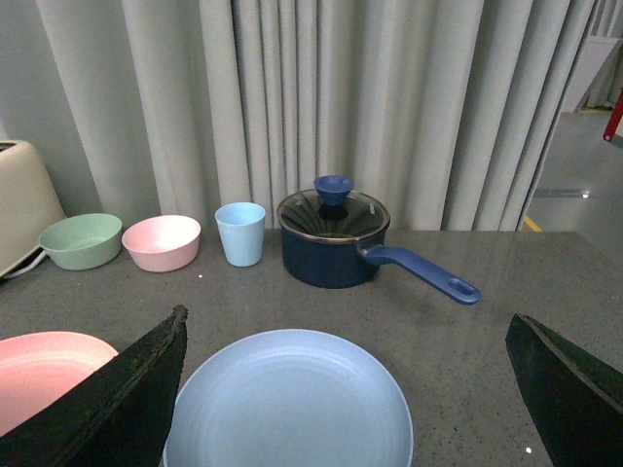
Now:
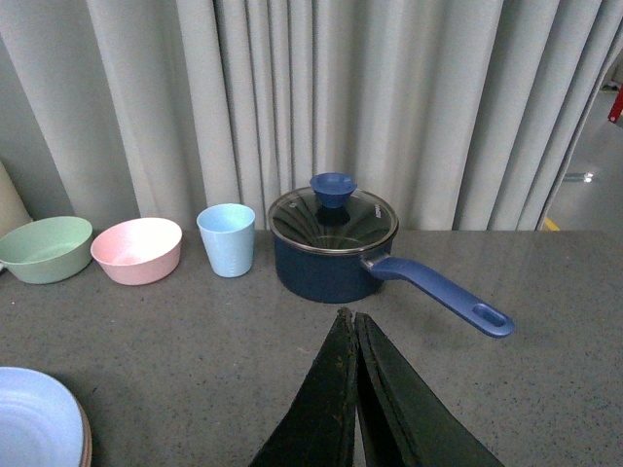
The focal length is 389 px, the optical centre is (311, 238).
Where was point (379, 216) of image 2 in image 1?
[373, 212]
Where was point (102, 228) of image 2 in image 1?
[130, 223]
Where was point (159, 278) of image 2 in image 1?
[180, 266]
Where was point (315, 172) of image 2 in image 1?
[318, 175]
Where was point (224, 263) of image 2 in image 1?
[237, 254]
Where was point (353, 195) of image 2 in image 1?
[351, 196]
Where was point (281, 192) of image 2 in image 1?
[288, 193]
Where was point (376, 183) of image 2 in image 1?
[372, 186]
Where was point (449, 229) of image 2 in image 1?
[438, 229]
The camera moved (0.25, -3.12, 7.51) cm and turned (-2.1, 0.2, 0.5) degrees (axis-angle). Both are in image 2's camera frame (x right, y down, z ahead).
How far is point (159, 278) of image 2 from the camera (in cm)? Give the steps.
Same point in image 1: (180, 266)
Lens distortion: small
Corrected for the turn = (180, 266) rotated by (2.1, -0.2, -0.5) degrees = (179, 253)
Parallax in y = 253 − 278 = -25 px
Pixels from centre = 253 − 238 = 15 px
Depth = (focal length × move down − pixels from centre × move ahead) ÷ parallax = (389 × (-3.12) − 15 × 7.51) ÷ (-25) = (-1213.68 − 112.65) ÷ (-25) = -1326.33 ÷ (-25) = 53.1 cm
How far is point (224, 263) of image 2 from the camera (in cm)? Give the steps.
Same point in image 1: (237, 254)
Lens distortion: small
Corrected for the turn = (237, 254) rotated by (2.1, -0.2, -0.5) degrees = (236, 240)
Parallax in y = 240 − 263 = -23 px
Pixels from centre = 240 − 238 = 2 px
Depth = (focal length × move down − pixels from centre × move ahead) ÷ parallax = (389 × (-3.12) − 2 × 7.51) ÷ (-23) = (-1213.68 − 15.02) ÷ (-23) = -1228.7 ÷ (-23) = 53.4 cm
